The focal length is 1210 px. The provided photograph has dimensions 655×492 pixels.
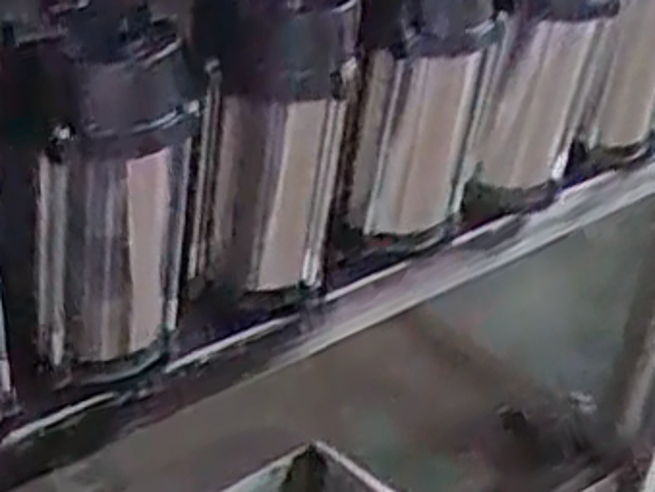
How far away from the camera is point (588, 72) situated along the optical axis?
1053mm

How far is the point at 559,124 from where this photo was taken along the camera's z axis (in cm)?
107.2

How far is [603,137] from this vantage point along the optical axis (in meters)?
1.125

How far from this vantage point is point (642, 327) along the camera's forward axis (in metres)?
1.629

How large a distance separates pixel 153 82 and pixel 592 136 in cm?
49.6

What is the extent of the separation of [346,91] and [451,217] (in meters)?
0.211

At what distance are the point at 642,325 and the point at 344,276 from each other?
2.588 feet

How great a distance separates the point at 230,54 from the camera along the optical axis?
0.788 metres

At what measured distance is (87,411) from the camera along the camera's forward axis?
825 mm

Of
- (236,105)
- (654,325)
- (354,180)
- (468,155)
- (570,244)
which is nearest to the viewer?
(236,105)

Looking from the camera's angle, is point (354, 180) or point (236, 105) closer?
point (236, 105)

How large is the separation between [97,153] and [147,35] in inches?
3.16

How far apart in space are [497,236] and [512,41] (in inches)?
7.75

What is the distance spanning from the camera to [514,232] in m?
1.117

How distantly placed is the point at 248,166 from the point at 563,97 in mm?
337

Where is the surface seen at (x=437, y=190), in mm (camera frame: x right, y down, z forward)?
(91, -46, 1021)

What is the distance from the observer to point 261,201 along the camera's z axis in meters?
0.875

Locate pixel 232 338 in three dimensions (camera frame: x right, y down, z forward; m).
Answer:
(-0.071, 0.070, 0.912)

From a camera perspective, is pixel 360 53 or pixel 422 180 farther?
pixel 422 180

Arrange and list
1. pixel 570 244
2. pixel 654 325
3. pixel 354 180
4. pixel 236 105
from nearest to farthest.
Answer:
pixel 236 105
pixel 354 180
pixel 654 325
pixel 570 244

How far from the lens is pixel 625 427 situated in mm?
1581

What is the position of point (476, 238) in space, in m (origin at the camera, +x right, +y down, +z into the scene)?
(0.130, -0.006, 1.078)
